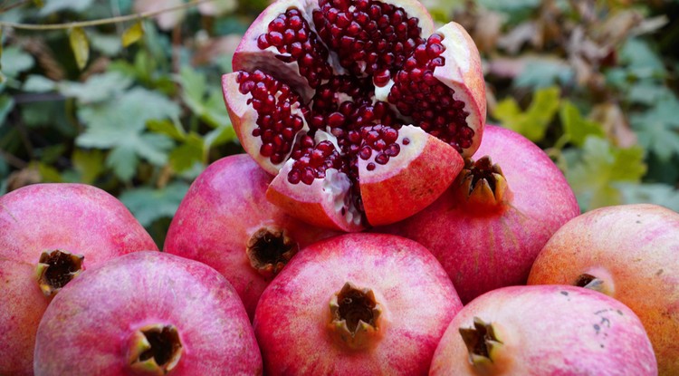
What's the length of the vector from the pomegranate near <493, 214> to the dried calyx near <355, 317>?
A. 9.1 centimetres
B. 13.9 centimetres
A
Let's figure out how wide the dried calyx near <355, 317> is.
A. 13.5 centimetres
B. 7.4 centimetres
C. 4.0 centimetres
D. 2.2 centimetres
D
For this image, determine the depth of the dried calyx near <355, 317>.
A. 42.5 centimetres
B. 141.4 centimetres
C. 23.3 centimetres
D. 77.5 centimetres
A
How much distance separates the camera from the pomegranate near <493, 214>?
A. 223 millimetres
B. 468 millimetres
B
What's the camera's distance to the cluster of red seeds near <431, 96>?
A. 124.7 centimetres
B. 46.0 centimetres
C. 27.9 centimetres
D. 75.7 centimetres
B
